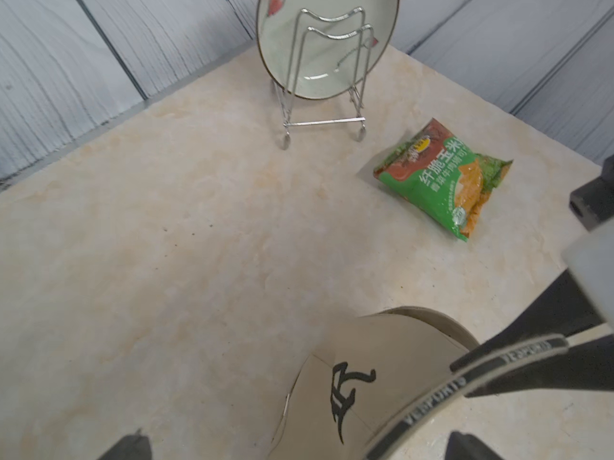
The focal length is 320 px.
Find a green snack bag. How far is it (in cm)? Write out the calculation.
Position in the image: (435, 172)
Opposite edges: (419, 207), (459, 140)
Apparent size = √((459 - 419)² + (207 - 140)²) = 78 px
Physical size ≈ 9.4 cm
Depth = focal length × physical size / apparent size = 320 × 9.4 / 78 = 38.6 cm
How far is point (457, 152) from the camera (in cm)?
39.2
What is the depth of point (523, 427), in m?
0.311
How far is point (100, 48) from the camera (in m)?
0.393
